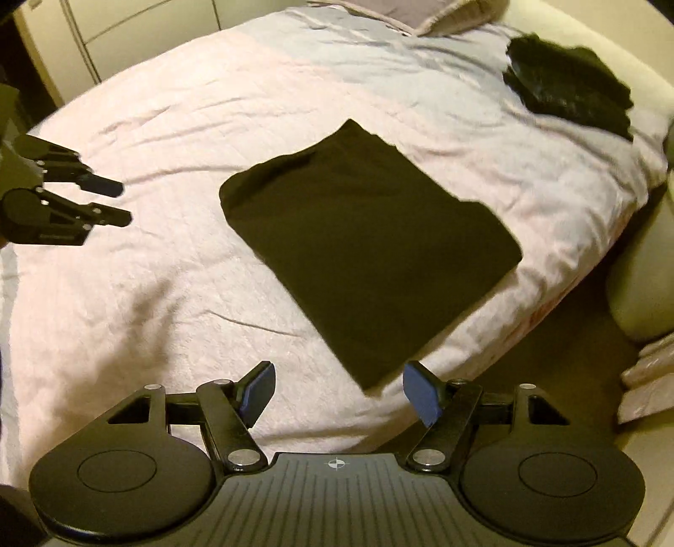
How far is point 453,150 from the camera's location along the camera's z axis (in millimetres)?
482

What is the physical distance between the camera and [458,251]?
1.200ft

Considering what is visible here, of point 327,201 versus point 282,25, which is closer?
point 327,201

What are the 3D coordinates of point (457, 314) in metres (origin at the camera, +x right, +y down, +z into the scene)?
(0.137, 0.028, 0.349)

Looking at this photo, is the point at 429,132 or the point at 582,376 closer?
the point at 429,132

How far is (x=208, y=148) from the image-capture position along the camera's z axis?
1.559 feet

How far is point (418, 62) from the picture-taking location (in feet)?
2.06

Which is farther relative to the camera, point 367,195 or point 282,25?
point 282,25

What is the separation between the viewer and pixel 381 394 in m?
0.33

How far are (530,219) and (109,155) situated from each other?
82.2 centimetres

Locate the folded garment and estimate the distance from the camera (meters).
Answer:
[371, 244], 0.372 meters

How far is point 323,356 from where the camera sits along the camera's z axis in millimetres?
334

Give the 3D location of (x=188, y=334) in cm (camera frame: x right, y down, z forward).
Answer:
(-17.6, 5.1, 33.4)

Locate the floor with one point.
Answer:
(548, 349)

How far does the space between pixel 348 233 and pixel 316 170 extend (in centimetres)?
11.7

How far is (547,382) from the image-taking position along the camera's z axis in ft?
2.75

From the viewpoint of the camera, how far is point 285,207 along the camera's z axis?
399 millimetres

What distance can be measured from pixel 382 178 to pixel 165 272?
1.046 feet

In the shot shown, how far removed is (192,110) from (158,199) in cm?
26.7
